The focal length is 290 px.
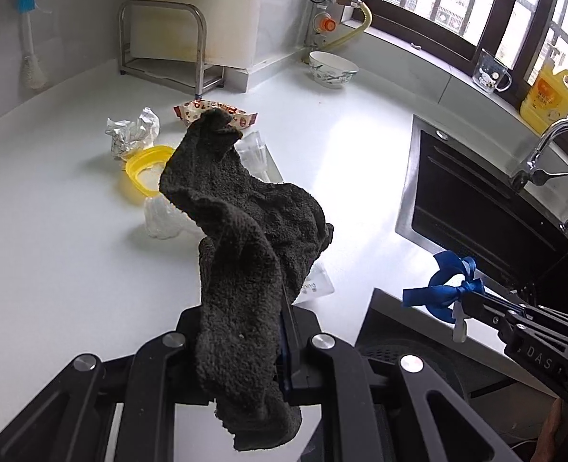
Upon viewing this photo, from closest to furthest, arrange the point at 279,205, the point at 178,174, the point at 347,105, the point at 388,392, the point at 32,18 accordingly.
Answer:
1. the point at 388,392
2. the point at 178,174
3. the point at 279,205
4. the point at 32,18
5. the point at 347,105

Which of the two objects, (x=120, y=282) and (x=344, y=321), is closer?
(x=120, y=282)

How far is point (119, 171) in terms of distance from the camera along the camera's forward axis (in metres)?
0.312

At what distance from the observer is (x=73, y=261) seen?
0.752 ft

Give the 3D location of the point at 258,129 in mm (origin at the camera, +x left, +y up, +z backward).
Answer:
(38, 156, -429)

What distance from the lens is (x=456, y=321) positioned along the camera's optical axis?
205 millimetres

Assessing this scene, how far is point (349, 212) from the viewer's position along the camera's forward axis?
1.180 ft

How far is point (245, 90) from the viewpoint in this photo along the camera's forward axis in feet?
1.626

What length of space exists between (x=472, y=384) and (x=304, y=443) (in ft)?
0.947

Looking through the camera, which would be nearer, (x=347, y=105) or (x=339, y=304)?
(x=339, y=304)

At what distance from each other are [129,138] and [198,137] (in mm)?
251

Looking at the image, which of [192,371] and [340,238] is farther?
[340,238]

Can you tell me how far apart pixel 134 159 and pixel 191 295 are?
179mm

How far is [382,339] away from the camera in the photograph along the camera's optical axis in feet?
1.109

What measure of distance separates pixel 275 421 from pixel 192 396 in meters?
0.032

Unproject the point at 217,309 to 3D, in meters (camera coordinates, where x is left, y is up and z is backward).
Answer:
(0.020, -0.024, -0.086)

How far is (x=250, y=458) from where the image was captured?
17.3 cm

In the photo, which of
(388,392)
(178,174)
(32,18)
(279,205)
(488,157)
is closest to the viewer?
(388,392)

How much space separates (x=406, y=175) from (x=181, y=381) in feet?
1.516

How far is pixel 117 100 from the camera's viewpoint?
0.408 meters

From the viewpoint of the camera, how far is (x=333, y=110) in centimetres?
53.2

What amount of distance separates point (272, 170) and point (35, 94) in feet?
1.418

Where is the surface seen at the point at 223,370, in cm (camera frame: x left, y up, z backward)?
(1.5, -3.8, -7.1)
